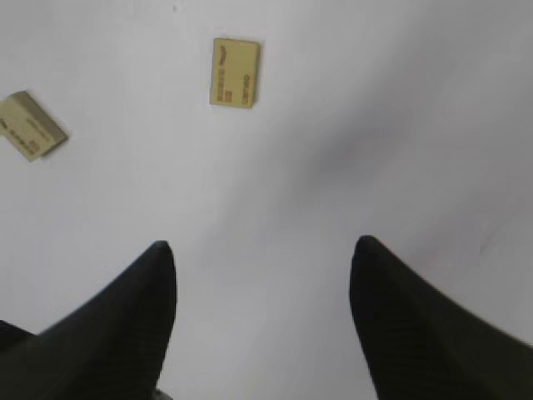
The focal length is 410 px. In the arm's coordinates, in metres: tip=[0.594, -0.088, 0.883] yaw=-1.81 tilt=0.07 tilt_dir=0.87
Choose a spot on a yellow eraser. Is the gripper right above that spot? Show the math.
Yellow eraser: pixel (236, 57)
Going straight down, the gripper lands at: (272, 152)
Gap right in the image ≈ -0.017 m
Gap up in the image ≈ 0.050 m
Image right, in the arm's axes = (cos(yaw), sin(yaw)) = (cos(-1.81), sin(-1.81)) = (-0.237, -0.972)
Image up, in the arm's axes = (-sin(yaw), cos(yaw)) = (0.972, -0.237)
Move = gap right × image right + gap up × image up = -0.017 × (-0.237, -0.972) + 0.050 × (0.972, -0.237) = (0.053, 0.005) m
Goal = tip + move = (0.594, -0.088) + (0.053, 0.005) = (0.647, -0.083) m
Length of the move = √(0.053² + 0.005²) = 0.053 m
Lined up (within 0.02 m)? 0.053 ≥ 0.02, so no
